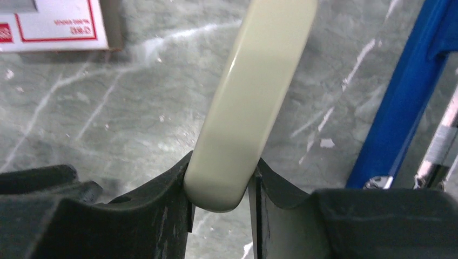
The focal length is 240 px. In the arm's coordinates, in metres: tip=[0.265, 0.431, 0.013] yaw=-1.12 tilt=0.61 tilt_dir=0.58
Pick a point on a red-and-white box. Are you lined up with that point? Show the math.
Red-and-white box: pixel (69, 24)
Going straight down, the gripper lands at: (224, 157)
Gap right in the image ≈ -0.078 m
Gap up in the image ≈ 0.078 m
Image right, in the arm's axes = (cos(yaw), sin(yaw)) = (cos(-1.12), sin(-1.12)) = (0.436, -0.900)
Image up, in the arm's axes = (-sin(yaw), cos(yaw)) = (0.900, 0.436)
Move = gap right × image right + gap up × image up = -0.078 × (0.436, -0.900) + 0.078 × (0.900, 0.436) = (0.036, 0.104) m
Goal = tip + move = (0.265, 0.431) + (0.036, 0.104) = (0.301, 0.535) m
Distance to move = √(0.036² + 0.104²) = 0.110 m
Lined up (within 0.02 m)? 0.110 ≥ 0.02, so no
